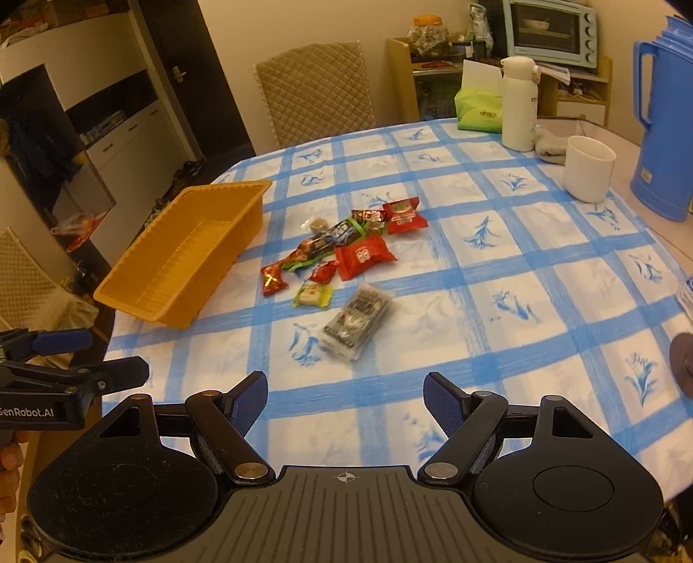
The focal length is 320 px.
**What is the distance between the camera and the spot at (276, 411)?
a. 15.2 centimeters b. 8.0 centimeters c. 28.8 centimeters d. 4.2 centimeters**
c

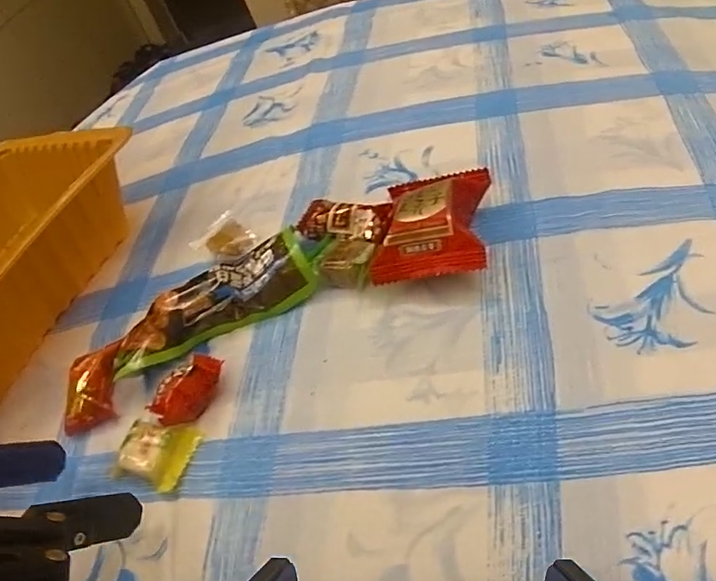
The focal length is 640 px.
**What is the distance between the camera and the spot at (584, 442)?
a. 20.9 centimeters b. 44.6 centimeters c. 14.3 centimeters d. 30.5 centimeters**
a

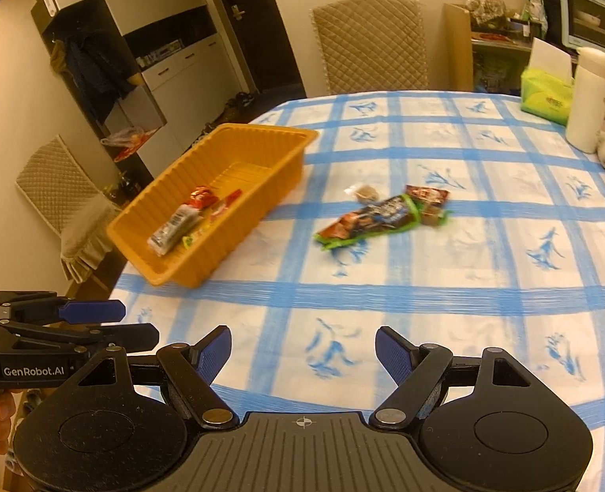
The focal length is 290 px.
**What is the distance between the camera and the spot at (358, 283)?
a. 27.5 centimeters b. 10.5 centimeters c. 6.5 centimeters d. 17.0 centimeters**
a

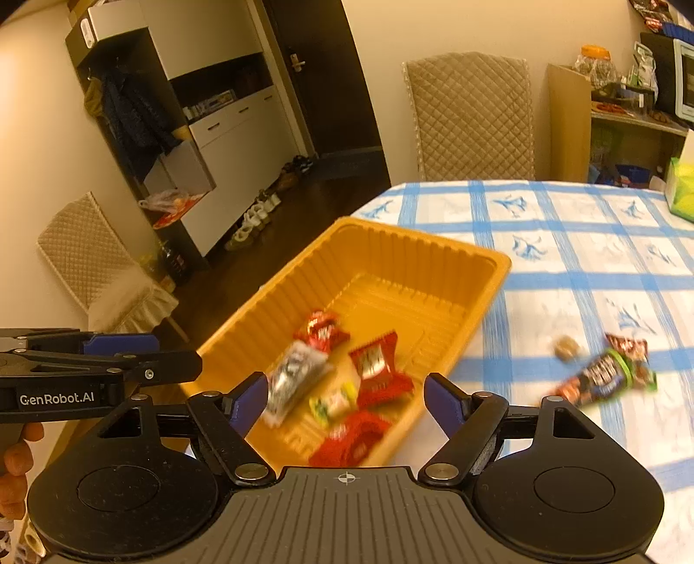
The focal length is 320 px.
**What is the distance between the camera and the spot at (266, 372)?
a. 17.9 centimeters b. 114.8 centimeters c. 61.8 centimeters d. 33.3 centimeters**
d

